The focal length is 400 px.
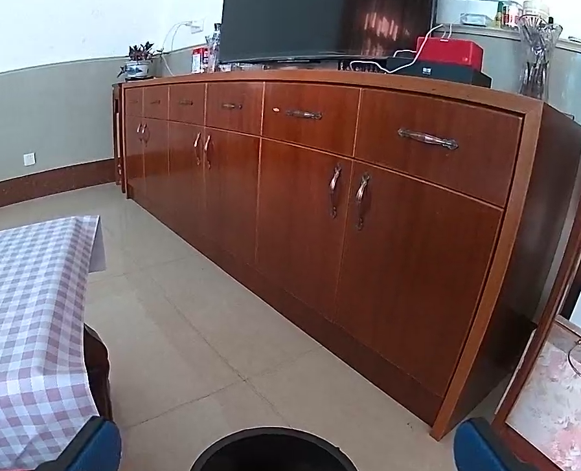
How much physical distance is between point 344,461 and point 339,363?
0.586 meters

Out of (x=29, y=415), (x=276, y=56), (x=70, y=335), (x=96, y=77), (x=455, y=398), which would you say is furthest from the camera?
(x=96, y=77)

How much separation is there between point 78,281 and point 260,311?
81.8 cm

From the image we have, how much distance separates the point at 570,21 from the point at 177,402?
143.9cm

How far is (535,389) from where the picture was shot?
682 mm

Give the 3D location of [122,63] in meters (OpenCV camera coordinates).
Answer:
(-1.225, -1.337, 2.594)

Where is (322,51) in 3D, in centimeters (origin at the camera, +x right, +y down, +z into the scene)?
(10.9, -65.1, 128.7)

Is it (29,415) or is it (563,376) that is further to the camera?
(563,376)

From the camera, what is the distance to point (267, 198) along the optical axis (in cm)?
123.0

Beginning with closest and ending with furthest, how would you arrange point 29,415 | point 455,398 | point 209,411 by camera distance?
point 29,415, point 455,398, point 209,411

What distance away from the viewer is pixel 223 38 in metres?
1.766

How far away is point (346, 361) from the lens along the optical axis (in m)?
1.080

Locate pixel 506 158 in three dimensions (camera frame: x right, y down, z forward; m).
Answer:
(0.381, -0.151, 0.631)

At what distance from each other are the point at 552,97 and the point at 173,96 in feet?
4.832

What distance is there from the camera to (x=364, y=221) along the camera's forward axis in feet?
3.056

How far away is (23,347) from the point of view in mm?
361

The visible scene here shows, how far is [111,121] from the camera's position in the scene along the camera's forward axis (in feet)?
8.919

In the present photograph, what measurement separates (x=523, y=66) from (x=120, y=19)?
274.2 centimetres

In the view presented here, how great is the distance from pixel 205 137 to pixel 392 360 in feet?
3.451

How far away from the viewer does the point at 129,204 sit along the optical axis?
236.9cm

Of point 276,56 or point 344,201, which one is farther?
point 276,56

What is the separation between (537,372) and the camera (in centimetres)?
67.8

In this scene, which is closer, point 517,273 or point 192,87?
point 517,273
